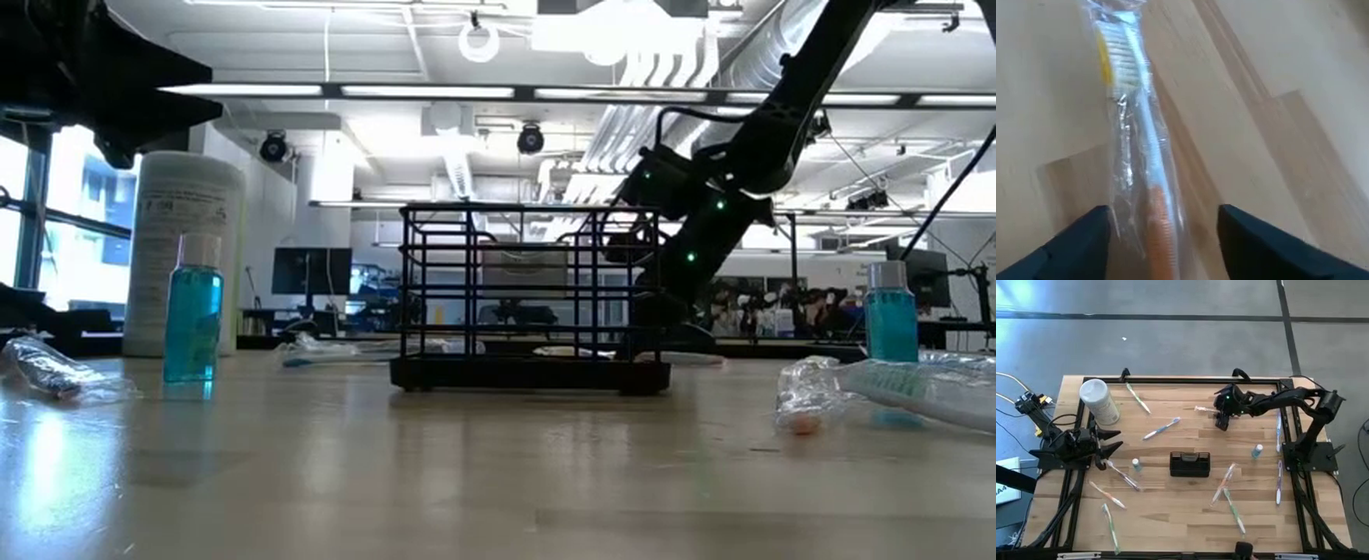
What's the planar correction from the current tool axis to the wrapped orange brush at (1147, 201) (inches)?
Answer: 0.3 inches to the left / 0.3 inches up
